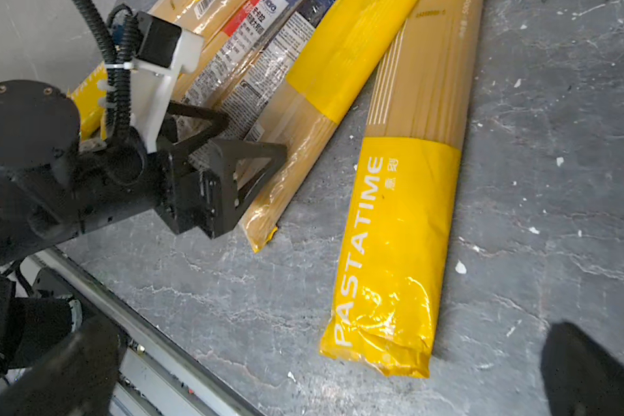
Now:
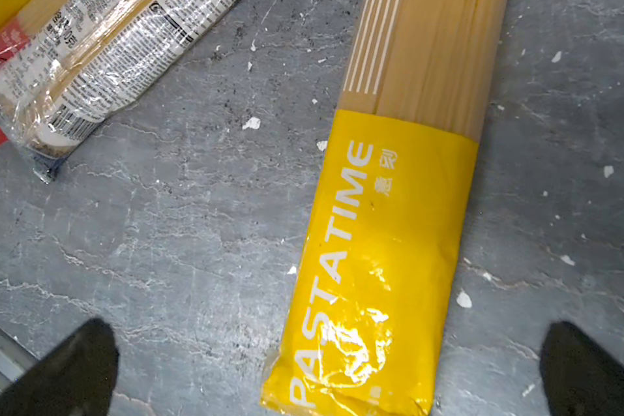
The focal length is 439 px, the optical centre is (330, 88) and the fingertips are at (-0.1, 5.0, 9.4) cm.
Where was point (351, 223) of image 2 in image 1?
[370, 212]
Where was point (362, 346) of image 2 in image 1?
[379, 297]
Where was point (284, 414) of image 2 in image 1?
[335, 360]
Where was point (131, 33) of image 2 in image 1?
[229, 102]
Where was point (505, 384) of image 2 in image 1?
[493, 328]
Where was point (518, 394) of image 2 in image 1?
[503, 335]
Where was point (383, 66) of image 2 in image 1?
[389, 104]
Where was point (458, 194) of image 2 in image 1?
[443, 185]
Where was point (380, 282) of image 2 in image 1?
[390, 250]
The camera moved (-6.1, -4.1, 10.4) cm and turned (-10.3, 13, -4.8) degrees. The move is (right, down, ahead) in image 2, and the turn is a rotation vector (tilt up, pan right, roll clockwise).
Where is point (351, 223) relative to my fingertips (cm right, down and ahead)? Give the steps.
In image 1: (370, 212)
Lens distortion: small
With the camera's turn undone = (370, 212) rotated by (10.3, -13, 4.8) degrees = (263, 129)
Disparity in y = 129 - 223 = -94 px
Pixels from centre = 129 - 88 = 41 px
Depth = (focal length * move down - pixels from centre * move ahead) / disparity = (439 * (-4.1) - 41 * 10.4) / (-94) = (-1799.9 - 426.4) / (-94) = -2226.3 / (-94) = 23.7 cm
Right of the camera ~ 1.1 cm
Down from the camera ~ 6.8 cm
Offset = (right, down, depth) - fingertips = (1.1, 6.8, 23.7) - (-0.1, 5.0, 9.4) = (1.2, 1.8, 14.3) cm
If I closed now, would that point be between the fingertips? no
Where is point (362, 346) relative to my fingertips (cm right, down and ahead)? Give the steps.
In image 1: (379, 297)
Lens distortion: small
With the camera's turn undone = (379, 297) rotated by (10.3, -13, 4.8) degrees = (265, 207)
Disparity in y = 207 - 346 = -139 px
Pixels from centre = 207 - 88 = 119 px
Depth = (focal length * move down - pixels from centre * move ahead) / disparity = (439 * (-4.1) - 119 * 10.4) / (-139) = (-1799.9 - 1237.6) / (-139) = -3037.5 / (-139) = 21.9 cm
Right of the camera ~ 1.6 cm
Down from the camera ~ 12.1 cm
Offset = (right, down, depth) - fingertips = (1.6, 12.1, 21.9) - (-0.1, 5.0, 9.4) = (1.7, 7.1, 12.5) cm
If I closed now, would that point be between the fingertips? no
